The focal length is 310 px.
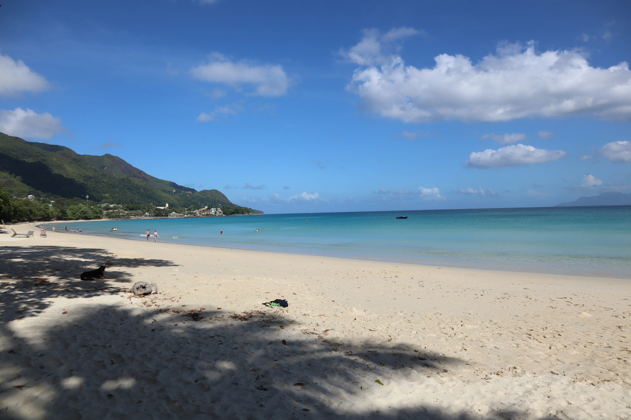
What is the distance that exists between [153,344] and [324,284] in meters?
6.19

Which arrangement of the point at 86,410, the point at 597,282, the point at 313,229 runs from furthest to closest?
the point at 313,229 → the point at 597,282 → the point at 86,410

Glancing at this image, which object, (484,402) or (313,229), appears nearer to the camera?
(484,402)

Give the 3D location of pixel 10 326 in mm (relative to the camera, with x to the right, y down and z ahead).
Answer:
(-5093, 1947, 5098)

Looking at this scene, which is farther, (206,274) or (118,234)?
(118,234)

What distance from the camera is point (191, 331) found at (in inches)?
213

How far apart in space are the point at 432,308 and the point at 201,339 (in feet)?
18.0

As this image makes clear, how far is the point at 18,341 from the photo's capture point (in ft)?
14.9

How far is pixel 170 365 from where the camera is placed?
413cm

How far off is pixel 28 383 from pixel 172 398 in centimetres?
172

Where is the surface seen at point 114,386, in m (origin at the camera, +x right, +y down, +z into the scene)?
(-2.35, 2.06, 3.56)

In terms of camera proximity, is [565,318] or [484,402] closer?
[484,402]

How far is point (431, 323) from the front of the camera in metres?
6.38

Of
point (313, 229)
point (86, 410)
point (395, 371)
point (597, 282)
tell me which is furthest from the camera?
point (313, 229)

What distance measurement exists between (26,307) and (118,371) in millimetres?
3907

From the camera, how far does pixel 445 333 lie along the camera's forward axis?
226 inches

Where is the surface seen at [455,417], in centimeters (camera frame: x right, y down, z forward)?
(149, 220, 324)

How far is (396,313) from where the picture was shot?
7066mm

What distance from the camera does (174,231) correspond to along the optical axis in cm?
5775

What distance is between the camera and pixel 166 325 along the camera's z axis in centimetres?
562

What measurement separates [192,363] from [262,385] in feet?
3.76

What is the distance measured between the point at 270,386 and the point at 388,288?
6.82 metres

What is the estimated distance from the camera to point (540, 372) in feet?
14.0
